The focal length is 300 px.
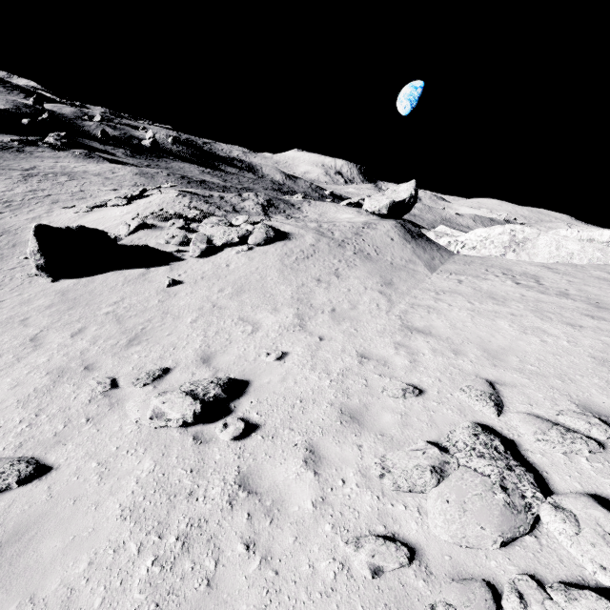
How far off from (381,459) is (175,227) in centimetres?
1736

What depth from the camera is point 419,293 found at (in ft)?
39.5

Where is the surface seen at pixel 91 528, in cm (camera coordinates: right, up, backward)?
(-286, -299, -407)

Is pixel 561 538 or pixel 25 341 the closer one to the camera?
pixel 561 538

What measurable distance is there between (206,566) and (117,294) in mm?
10872

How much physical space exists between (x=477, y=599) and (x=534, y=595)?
0.56 meters

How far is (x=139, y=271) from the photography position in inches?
537

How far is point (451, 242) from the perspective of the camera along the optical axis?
19438 mm

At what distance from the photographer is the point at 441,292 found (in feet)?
39.3

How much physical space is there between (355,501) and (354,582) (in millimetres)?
922

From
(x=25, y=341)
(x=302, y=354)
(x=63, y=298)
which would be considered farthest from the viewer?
(x=63, y=298)

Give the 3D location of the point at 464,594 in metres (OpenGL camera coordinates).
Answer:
(1.62, -2.94, -3.10)

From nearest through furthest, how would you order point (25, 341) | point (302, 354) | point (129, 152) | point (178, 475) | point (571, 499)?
1. point (571, 499)
2. point (178, 475)
3. point (302, 354)
4. point (25, 341)
5. point (129, 152)

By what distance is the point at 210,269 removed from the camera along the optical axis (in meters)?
13.7

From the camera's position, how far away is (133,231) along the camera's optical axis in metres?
16.6

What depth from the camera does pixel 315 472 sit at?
465 centimetres

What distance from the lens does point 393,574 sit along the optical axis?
337cm

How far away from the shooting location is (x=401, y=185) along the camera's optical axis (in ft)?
81.3

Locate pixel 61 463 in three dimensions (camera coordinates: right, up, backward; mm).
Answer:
(-4033, -2628, -5051)

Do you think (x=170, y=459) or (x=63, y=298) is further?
(x=63, y=298)

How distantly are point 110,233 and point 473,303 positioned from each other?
59.4ft

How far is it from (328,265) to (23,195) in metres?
27.1

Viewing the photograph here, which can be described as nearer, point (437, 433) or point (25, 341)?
point (437, 433)
